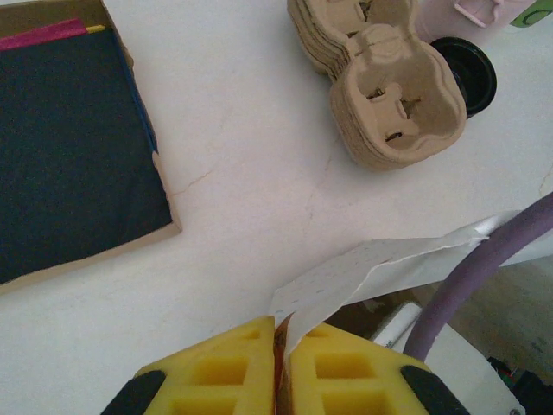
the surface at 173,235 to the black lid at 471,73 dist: 36.2cm
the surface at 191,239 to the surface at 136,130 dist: 11.1cm
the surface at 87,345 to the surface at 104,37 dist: 27.7cm
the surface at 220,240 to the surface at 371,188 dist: 16.6cm
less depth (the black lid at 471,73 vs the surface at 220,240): the surface at 220,240
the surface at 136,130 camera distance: 30.8cm
